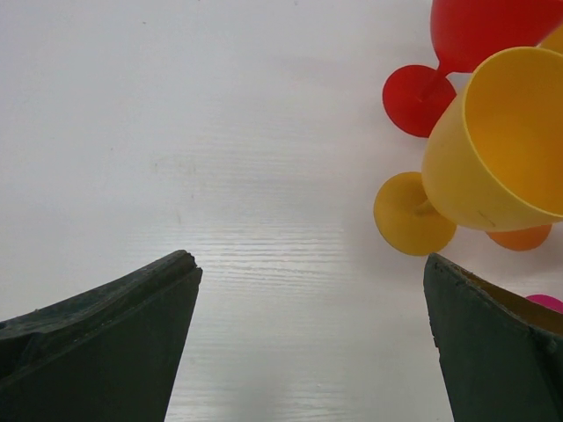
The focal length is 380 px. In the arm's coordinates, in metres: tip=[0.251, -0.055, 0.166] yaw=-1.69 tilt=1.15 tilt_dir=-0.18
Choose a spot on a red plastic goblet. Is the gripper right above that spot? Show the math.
Red plastic goblet: at (478, 26)
Spot straight below the gripper: (291, 287)
Gap right in the picture ≈ 0.097 m
Gap up in the picture ≈ 0.139 m
Picture right, in the arm's axes = (cos(yaw), sin(yaw)) = (cos(-1.69), sin(-1.69)) = (-0.119, -0.993)
Picture up, in the arm's axes = (-sin(yaw), cos(yaw)) = (0.993, -0.119)
Move = gap right × picture right + gap up × picture up = 0.097 × (-0.119, -0.993) + 0.139 × (0.993, -0.119) = (0.126, -0.113) m
Goal = tip + move = (0.251, -0.055) + (0.126, -0.113) = (0.377, -0.168) m
Length of the move = √(0.126² + (-0.113)²) = 0.169 m
Lined up (within 0.02 m)? 0.169 ≥ 0.02, so no
